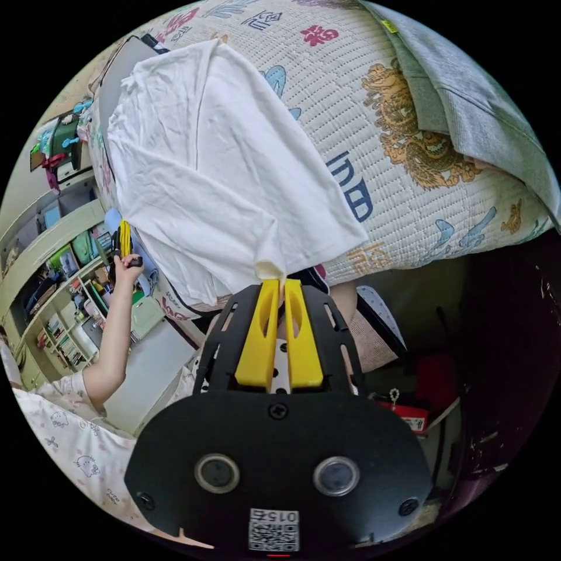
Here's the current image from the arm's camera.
- Let me know whether pixel x=366, y=347 is farther from the camera than 1000 millimeters.
- No
- For pixel x=377, y=176 and pixel x=173, y=178, which is farther from the camera?
- Pixel x=173, y=178
- Range to pixel x=185, y=183? Roughly is fine.
- 203 millimeters
- Please estimate how far pixel x=376, y=163 lies from pixel x=173, y=178. Roughly is fine.
- 289 millimeters
- What's the distance between pixel x=366, y=331 and pixel x=366, y=347? Roughly is fine.
- 81 millimeters
- Let me check the distance from pixel x=206, y=197 to pixel x=185, y=183. Roughly is fine.
- 51 millimeters
